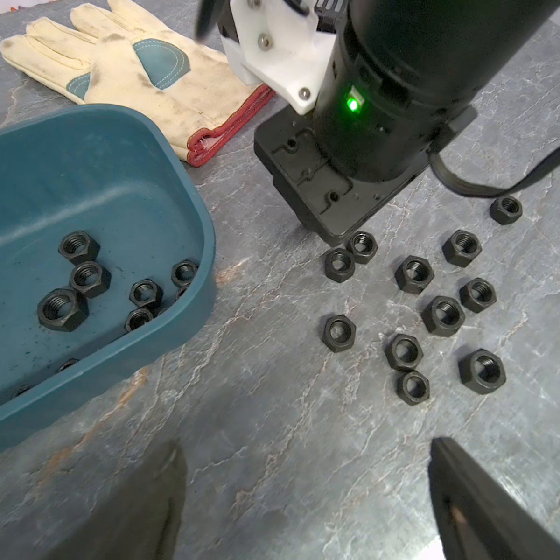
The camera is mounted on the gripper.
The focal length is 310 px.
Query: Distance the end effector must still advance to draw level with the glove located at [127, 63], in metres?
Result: 0.289 metres ahead.
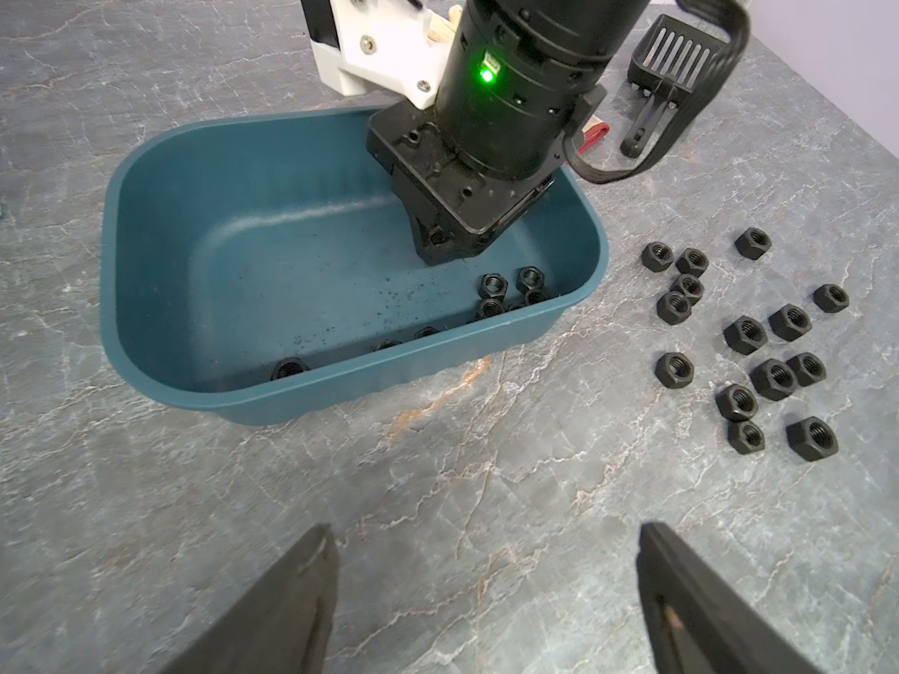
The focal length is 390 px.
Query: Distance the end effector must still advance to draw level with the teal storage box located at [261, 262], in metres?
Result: 0.179 metres ahead.
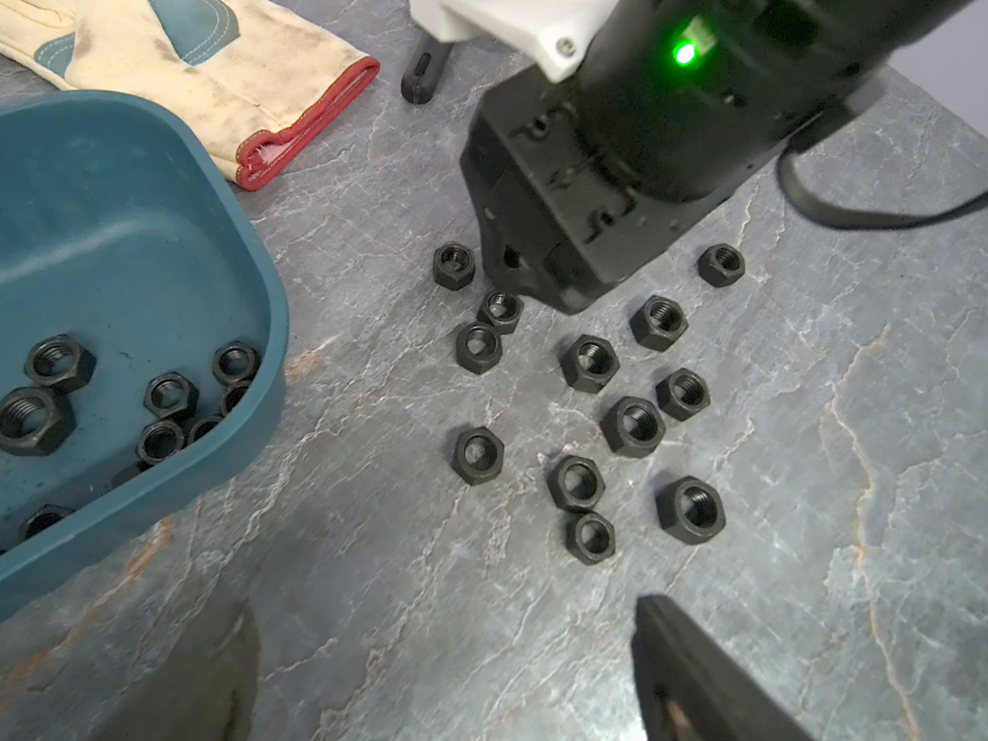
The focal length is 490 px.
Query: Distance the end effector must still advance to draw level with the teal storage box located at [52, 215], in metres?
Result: 0.162 metres ahead.
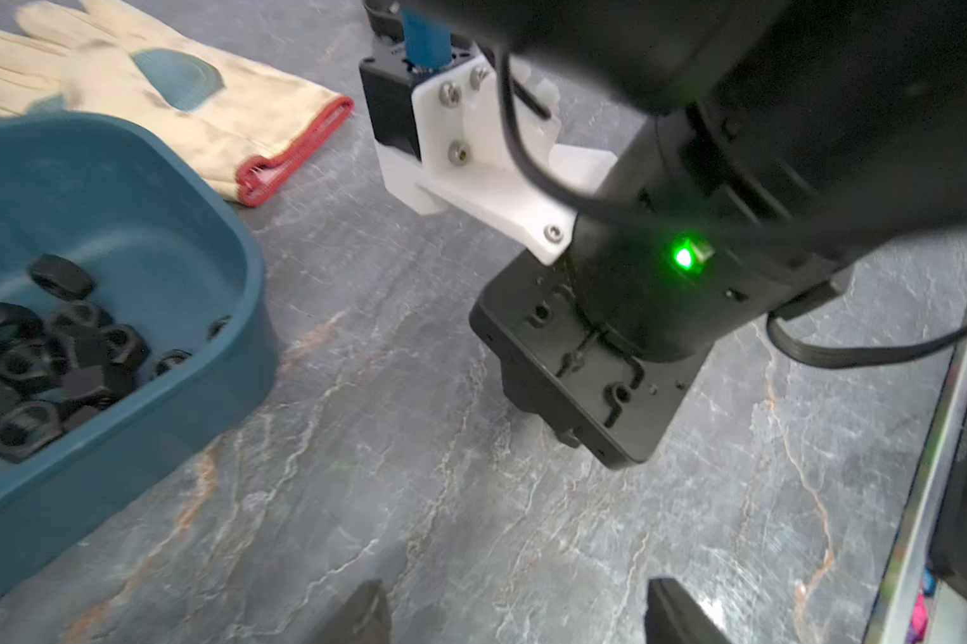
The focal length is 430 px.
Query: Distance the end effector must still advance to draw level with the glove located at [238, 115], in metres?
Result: 0.279 metres ahead.
